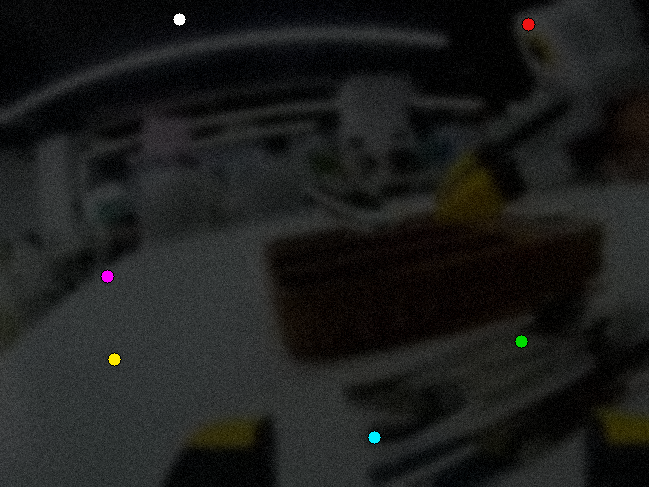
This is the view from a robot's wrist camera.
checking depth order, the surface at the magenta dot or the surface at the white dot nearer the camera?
The surface at the magenta dot
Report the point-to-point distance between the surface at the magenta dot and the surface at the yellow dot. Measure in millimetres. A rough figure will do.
About 557 millimeters
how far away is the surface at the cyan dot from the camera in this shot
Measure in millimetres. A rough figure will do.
About 151 millimeters
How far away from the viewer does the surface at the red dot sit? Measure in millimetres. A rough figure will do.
About 165 millimeters
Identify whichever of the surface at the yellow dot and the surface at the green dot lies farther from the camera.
The surface at the yellow dot
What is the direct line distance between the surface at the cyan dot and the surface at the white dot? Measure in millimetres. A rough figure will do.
About 3476 millimeters
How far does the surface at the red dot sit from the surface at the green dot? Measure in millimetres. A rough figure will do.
About 215 millimeters
